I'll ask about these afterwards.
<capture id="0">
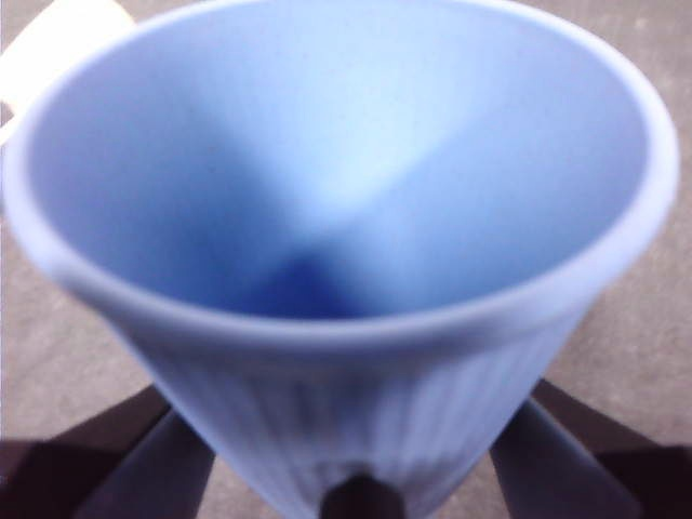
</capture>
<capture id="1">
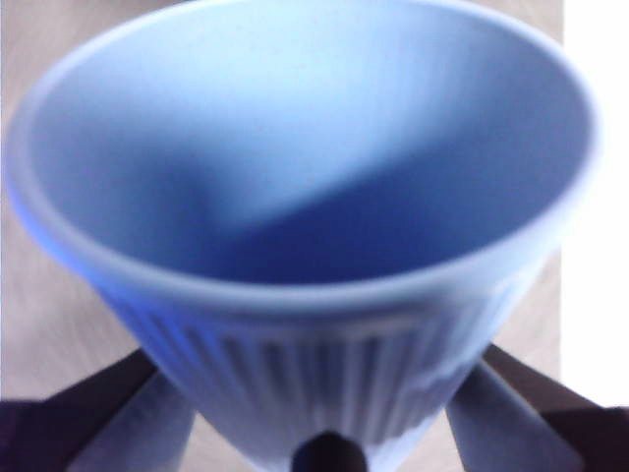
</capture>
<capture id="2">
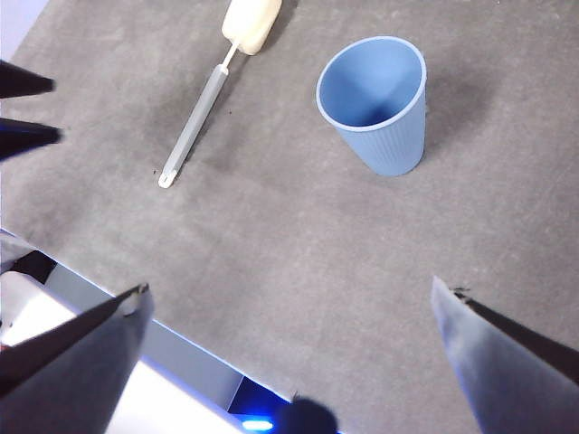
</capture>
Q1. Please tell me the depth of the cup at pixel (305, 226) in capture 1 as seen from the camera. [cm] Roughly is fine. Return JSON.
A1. {"result_cm": 12}

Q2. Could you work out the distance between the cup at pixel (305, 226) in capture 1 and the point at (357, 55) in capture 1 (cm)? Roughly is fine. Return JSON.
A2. {"result_cm": 5}

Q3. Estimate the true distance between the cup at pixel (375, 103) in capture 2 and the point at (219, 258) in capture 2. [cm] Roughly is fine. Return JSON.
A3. {"result_cm": 22}

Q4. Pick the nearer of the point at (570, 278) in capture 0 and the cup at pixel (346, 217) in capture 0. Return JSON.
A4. {"result": "point at (570, 278) in capture 0"}

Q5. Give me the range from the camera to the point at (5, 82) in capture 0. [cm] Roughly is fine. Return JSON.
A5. {"result_cm": 23}

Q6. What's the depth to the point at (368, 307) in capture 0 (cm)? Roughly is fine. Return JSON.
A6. {"result_cm": 13}

